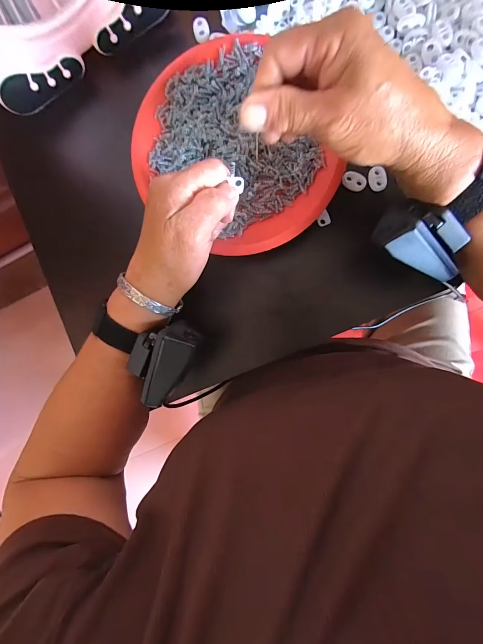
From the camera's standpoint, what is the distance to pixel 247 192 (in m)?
0.30

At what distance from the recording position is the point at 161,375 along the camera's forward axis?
0.23m

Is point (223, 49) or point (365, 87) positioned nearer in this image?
point (365, 87)

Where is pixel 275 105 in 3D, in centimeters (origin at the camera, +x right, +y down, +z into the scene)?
(2.1, -13.3, 19.1)

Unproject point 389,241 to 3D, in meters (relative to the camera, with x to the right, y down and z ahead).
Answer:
(0.105, -0.057, 0.221)

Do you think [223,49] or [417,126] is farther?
[223,49]

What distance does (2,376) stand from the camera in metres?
1.44

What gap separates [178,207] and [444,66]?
0.885 feet

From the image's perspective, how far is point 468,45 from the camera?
27.1 centimetres

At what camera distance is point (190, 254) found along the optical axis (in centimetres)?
21.0

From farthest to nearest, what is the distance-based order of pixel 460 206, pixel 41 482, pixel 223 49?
pixel 223 49, pixel 41 482, pixel 460 206

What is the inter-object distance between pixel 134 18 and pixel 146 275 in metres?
0.27

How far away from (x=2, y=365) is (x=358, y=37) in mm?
1748

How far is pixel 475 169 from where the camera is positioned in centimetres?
19.6

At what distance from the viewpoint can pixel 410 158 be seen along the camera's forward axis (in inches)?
7.76

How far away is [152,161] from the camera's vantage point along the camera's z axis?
29.9 centimetres

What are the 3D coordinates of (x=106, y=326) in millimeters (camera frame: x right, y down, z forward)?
(-108, 3, 250)

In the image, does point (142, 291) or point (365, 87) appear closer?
point (365, 87)

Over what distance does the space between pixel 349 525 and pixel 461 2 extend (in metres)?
0.41

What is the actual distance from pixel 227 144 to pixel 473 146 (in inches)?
7.74

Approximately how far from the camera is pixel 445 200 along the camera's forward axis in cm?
21.0

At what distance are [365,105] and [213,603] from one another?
26.9cm

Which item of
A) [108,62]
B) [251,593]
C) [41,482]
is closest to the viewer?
[251,593]
